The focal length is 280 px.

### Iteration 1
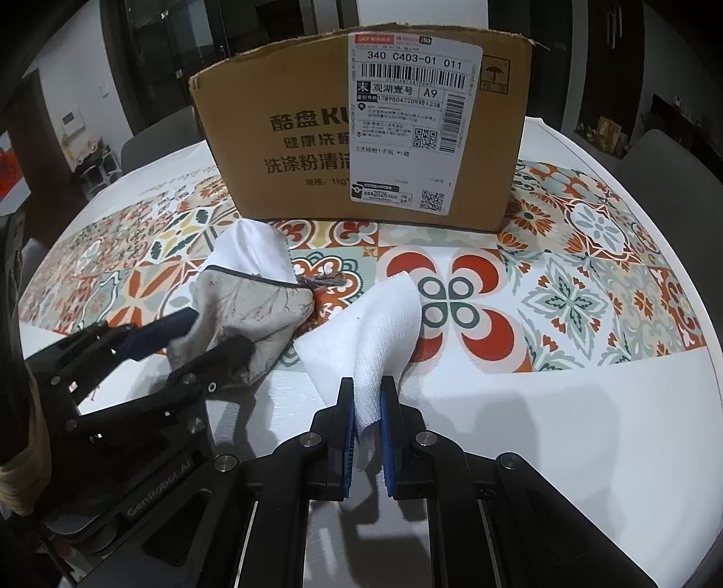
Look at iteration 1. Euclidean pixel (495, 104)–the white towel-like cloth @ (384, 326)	14 cm.

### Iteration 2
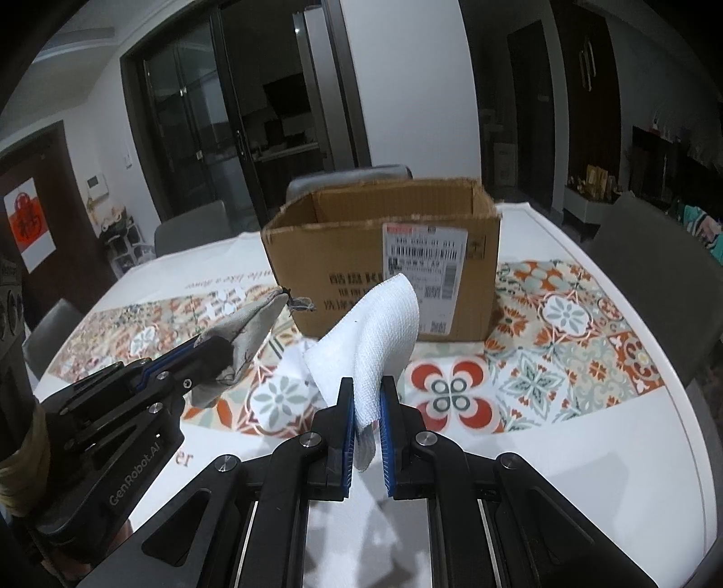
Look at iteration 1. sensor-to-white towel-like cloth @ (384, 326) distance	13 cm.

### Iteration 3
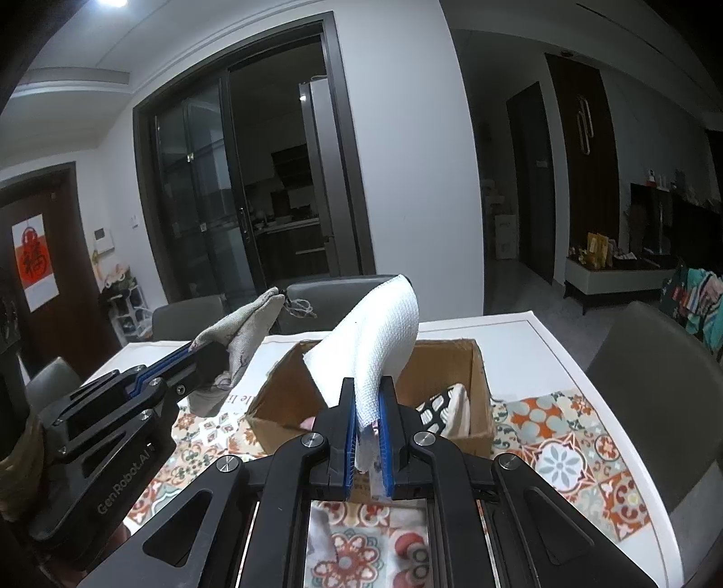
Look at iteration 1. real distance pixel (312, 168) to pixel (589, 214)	28 cm.
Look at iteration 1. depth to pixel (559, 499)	5 cm.
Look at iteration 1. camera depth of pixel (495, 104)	11 cm.
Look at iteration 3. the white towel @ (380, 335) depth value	14 cm.
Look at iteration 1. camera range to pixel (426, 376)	14 cm.
